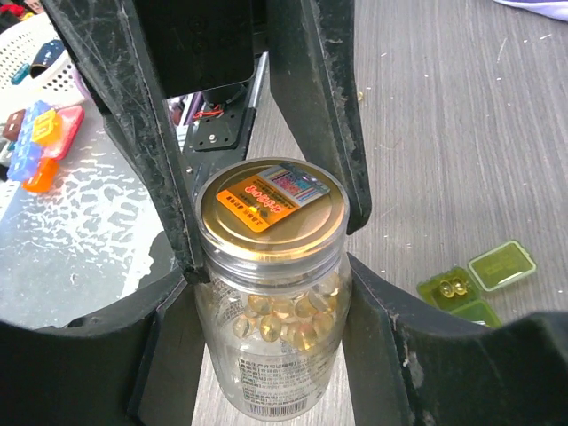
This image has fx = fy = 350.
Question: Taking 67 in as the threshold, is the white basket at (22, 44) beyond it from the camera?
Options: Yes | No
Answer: No

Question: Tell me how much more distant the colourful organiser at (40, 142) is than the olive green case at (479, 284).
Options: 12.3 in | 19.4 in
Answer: 12.3 in

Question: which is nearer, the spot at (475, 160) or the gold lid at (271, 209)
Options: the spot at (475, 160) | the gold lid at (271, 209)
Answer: the gold lid at (271, 209)

